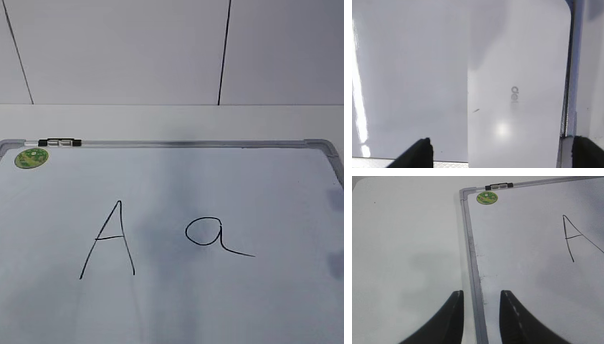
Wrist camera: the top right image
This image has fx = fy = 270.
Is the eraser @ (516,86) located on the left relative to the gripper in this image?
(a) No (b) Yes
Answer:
(a) No
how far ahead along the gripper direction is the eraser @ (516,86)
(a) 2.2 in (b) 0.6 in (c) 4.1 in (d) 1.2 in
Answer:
(a) 2.2 in
